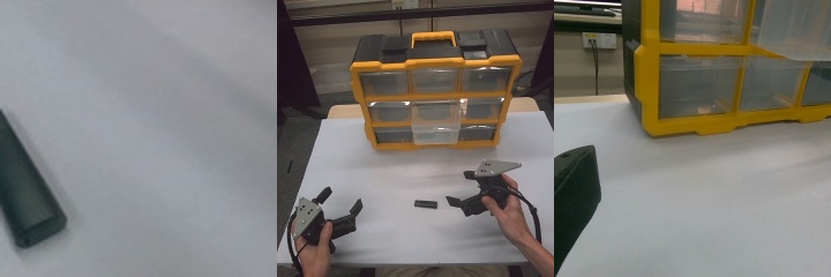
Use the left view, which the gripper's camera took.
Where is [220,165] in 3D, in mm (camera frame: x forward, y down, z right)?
(196, 9, 28)

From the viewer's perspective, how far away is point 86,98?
219 millimetres

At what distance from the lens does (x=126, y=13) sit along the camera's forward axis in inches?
9.84

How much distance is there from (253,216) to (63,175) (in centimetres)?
6.7

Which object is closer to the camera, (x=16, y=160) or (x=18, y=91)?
(x=16, y=160)

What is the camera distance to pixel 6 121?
0.674 feet

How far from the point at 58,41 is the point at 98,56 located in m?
0.022

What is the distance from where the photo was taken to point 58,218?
18.0cm

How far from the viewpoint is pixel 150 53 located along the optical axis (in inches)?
9.16

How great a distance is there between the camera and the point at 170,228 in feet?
0.598

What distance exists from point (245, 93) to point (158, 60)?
0.039 meters

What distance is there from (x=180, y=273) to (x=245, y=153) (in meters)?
0.051

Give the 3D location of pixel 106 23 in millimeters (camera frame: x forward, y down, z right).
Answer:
(246, -53, -15)

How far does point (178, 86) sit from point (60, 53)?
0.055 metres

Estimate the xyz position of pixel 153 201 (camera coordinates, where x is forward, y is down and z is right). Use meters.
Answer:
(0.189, 0.021, 0.005)

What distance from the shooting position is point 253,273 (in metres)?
0.172

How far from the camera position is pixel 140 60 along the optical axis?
23.0cm

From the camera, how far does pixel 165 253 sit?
0.177 m

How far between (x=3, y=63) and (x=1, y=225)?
0.266ft

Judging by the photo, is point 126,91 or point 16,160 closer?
point 16,160
